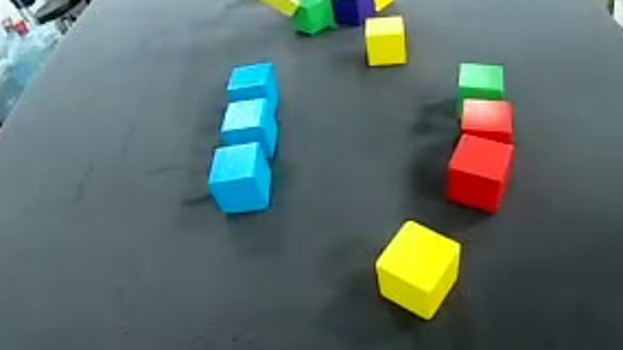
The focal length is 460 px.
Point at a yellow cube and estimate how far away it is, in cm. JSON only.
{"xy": [418, 270], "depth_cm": 21.1}
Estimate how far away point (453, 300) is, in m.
0.232
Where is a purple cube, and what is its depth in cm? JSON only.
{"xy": [355, 3], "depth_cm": 39.9}
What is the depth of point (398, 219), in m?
0.269
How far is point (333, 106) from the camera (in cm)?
34.3
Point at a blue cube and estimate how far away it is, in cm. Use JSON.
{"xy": [239, 178], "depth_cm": 26.3}
